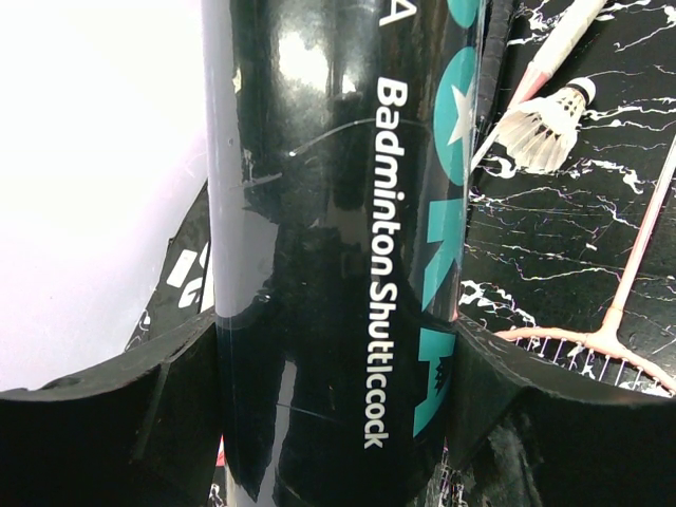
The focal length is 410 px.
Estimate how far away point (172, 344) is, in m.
0.099
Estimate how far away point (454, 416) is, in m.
0.119
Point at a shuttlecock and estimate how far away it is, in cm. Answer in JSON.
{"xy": [536, 131], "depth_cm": 36.2}
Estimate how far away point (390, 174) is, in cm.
8.2
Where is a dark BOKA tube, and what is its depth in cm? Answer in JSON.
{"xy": [341, 100], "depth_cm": 7.7}
